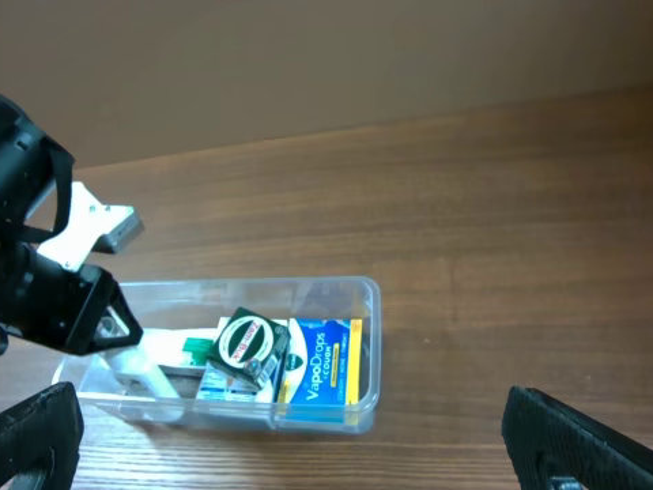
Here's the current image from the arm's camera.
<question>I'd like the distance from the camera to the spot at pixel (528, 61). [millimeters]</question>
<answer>655 millimeters from the camera.</answer>
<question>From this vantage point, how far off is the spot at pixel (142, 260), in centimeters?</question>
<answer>The camera is 63.1 centimeters from the spot at pixel (142, 260).</answer>
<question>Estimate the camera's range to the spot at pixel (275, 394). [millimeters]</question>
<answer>About 430 millimeters from the camera.</answer>
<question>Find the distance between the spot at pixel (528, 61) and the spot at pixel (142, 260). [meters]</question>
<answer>I'd say 0.635 meters.</answer>
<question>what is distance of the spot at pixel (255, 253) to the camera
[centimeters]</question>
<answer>That's 60.4 centimeters.</answer>
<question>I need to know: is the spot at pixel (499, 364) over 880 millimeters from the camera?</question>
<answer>No</answer>
